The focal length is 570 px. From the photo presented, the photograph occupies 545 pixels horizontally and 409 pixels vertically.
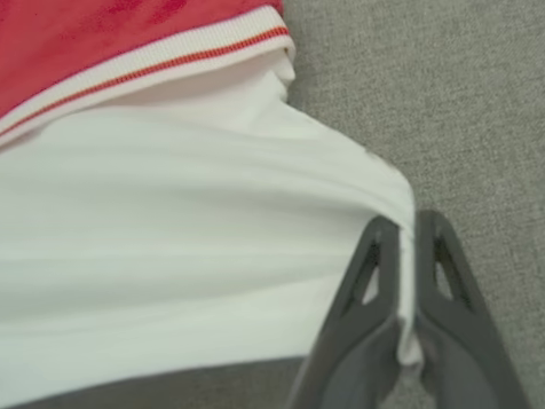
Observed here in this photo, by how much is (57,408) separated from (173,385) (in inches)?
1.20

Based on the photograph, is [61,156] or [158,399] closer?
[158,399]

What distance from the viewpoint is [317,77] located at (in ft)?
0.559

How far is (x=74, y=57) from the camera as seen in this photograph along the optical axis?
19.1cm

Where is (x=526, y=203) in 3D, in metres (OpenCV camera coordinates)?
(0.062, 0.000, 0.131)

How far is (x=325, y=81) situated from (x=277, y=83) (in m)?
0.014

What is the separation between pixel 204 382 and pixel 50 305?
1.76 inches

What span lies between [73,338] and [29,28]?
4.56 inches

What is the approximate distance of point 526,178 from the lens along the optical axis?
0.134m

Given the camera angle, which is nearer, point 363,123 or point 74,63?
point 363,123

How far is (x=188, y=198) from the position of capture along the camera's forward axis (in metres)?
0.151

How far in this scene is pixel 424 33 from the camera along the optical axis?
165 millimetres

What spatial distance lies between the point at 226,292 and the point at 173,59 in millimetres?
74

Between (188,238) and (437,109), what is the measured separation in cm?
7.5

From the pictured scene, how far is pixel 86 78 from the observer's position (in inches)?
7.11

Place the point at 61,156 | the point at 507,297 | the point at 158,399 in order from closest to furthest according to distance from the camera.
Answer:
1. the point at 507,297
2. the point at 158,399
3. the point at 61,156

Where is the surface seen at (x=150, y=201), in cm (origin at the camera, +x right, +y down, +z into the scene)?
(-3.0, -0.1, 15.4)

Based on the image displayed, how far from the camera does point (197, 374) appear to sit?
0.469ft

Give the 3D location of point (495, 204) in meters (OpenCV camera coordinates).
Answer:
(0.055, 0.000, 0.134)

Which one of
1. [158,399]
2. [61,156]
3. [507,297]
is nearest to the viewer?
[507,297]

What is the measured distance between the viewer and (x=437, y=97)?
15.4 cm

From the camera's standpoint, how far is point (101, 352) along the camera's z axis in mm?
145

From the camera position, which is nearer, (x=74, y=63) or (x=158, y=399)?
(x=158, y=399)
